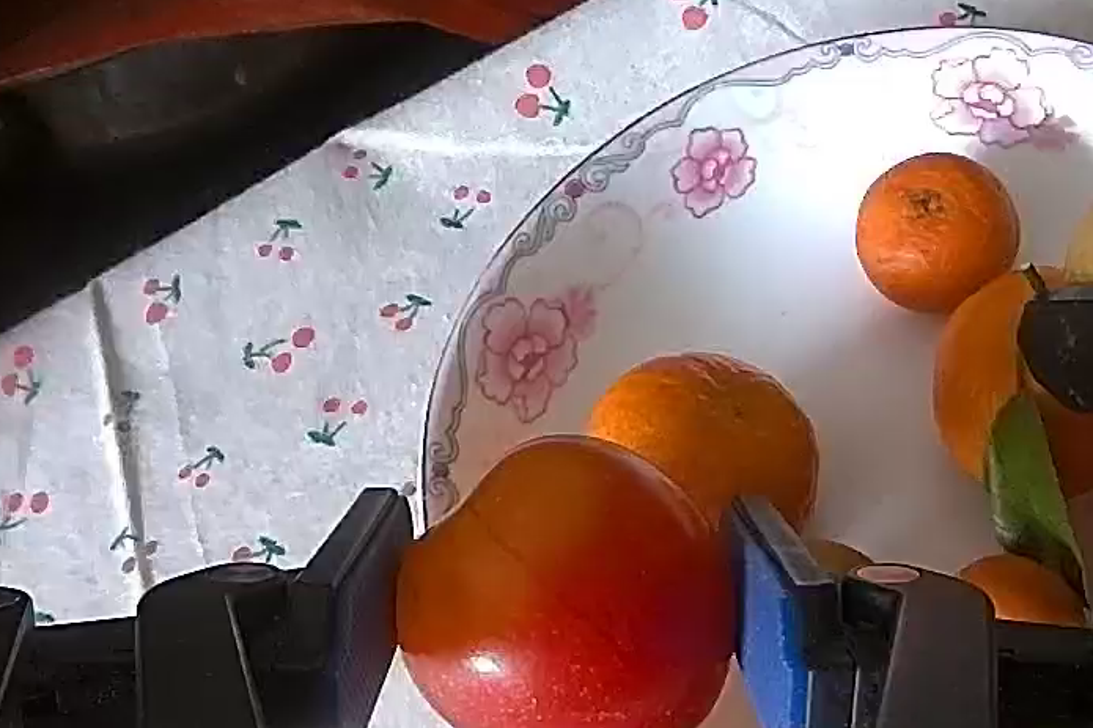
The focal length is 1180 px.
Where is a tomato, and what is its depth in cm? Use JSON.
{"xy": [566, 617], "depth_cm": 12.2}
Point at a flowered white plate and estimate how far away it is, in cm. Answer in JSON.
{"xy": [706, 227], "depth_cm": 25.0}
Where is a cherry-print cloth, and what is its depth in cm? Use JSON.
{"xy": [208, 404], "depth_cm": 27.2}
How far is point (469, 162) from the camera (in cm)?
30.0
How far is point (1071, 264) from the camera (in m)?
0.162
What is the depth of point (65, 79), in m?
0.344
